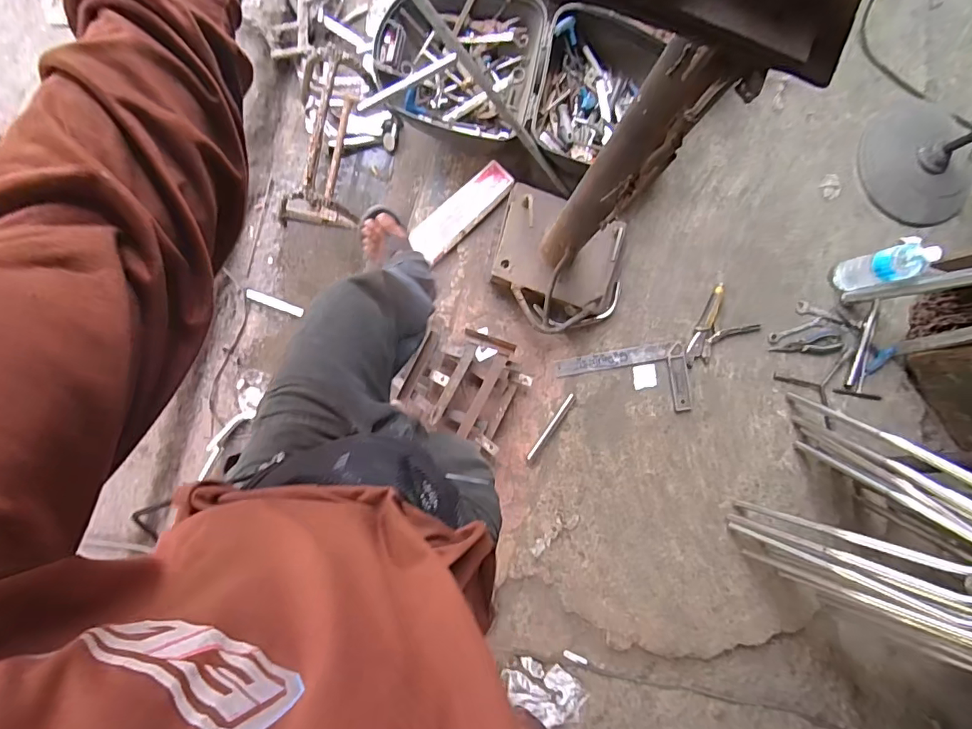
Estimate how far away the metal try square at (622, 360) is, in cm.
129.7
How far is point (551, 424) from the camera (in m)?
1.303
